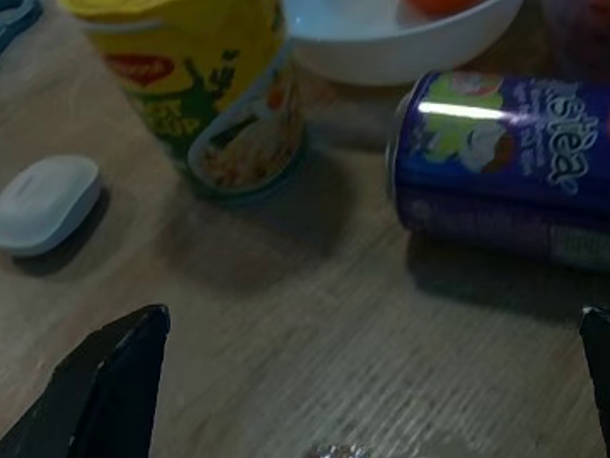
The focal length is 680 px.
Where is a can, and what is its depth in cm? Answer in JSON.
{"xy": [564, 171], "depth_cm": 22.9}
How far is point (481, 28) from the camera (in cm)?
32.6
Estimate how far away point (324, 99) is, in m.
0.36
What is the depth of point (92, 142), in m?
0.39
